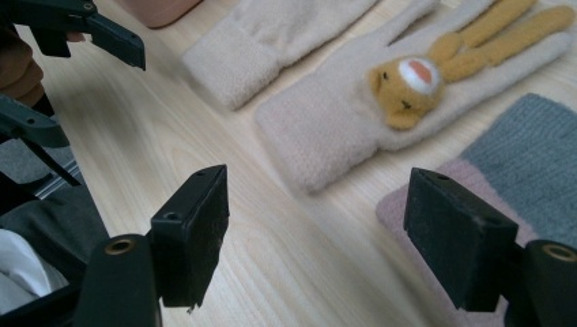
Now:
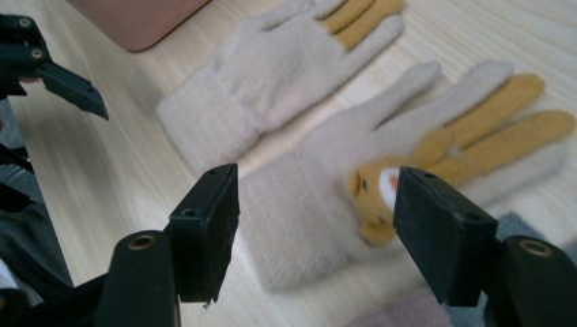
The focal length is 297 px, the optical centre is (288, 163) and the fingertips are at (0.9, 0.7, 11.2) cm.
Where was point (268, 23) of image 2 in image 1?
out of view
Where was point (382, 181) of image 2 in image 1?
[402, 67]
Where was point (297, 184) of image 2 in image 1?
[320, 95]
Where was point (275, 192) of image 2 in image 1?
[300, 104]
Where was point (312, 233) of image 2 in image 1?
[339, 128]
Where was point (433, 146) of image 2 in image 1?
[445, 46]
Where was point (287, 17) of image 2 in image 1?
out of view
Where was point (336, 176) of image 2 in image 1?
[357, 81]
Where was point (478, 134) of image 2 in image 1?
[485, 34]
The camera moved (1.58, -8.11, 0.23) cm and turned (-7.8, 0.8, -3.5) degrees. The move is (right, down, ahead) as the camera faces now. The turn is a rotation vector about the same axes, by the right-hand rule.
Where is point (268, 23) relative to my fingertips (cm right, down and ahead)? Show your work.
Match in image 1: out of view, so can't triangulate
Estimated depth ≈ 22.7 cm
Right of the camera = (x − centre x) × depth ÷ focal length = (268 − 288) × 22.7 ÷ 297 = -1.5 cm
Down from the camera = (y − centre y) × depth ÷ focal length = (23 − 163) × 22.7 ÷ 297 = -10.7 cm
Offset = (right, down, depth) − fingertips = (-1.5, -10.7, 22.7) − (0.9, 0.7, 11.2) = (-2.4, -11.4, 11.5) cm
If I closed now, would that point be between the fingertips? no
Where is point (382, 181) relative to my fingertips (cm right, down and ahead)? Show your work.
Match in image 1: (402, 67)
Lens distortion: small
With the camera's turn undone = (402, 67) rotated by (7.8, -0.8, 3.5) degrees = (410, 28)
Disparity in y = 28 − 181 = -153 px
Pixels from centre = 28 − 163 = -135 px
Depth = (focal length × move down − pixels from centre × move ahead) ÷ disparity = (297 × (-8.11) − (-135) × 0.23) ÷ (-153) = (-2408.67 − (-31.05)) ÷ (-153) = -2377.62 ÷ (-153) = 15.5 cm
Right of the camera = (x − centre x) × depth ÷ focal length = (382 − 288) × 15.5 ÷ 297 = 4.9 cm
Down from the camera = (y − centre y) × depth ÷ focal length = (181 − 163) × 15.5 ÷ 297 = 0.9 cm
Offset = (right, down, depth) − fingertips = (4.9, 0.9, 15.5) − (0.9, 0.7, 11.2) = (4.0, 0.2, 4.3) cm
If I closed now, would that point be between the fingertips? no
